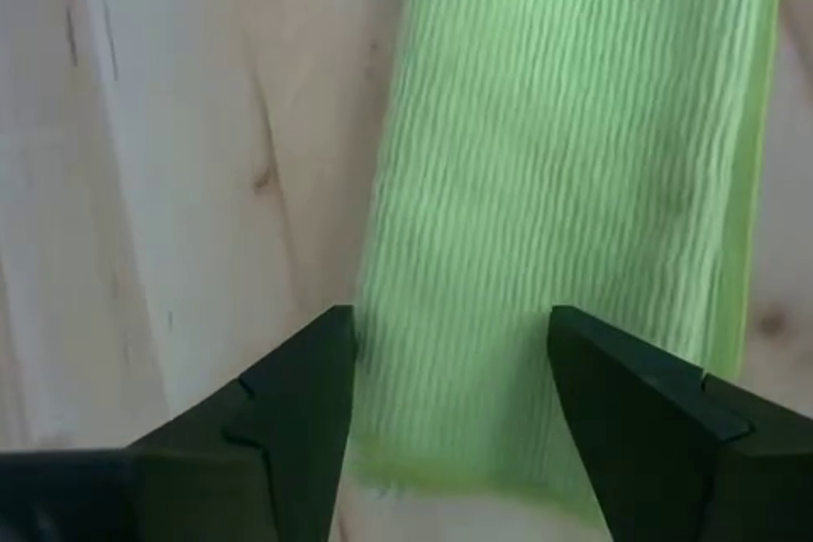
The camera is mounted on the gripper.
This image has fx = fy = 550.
| lateral move to align with the green cloth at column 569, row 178 | 2 centimeters right. |
| remaining fingertip advance to the green cloth | 2 centimeters. |
| Image up/down needed from the tool axis for the green cloth | Up. |
